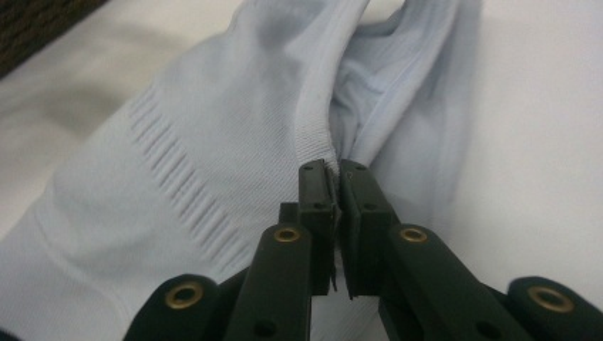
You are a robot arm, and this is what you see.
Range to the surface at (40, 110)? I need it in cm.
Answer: 25.7 centimetres.
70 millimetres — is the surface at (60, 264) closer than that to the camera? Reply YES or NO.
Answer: NO.
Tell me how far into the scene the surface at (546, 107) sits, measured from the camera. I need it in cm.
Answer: 17.6 centimetres.
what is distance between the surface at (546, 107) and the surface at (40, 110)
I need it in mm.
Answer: 368 millimetres.
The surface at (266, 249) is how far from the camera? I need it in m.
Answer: 0.066 metres.
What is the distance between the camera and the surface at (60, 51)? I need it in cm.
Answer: 29.9 centimetres.
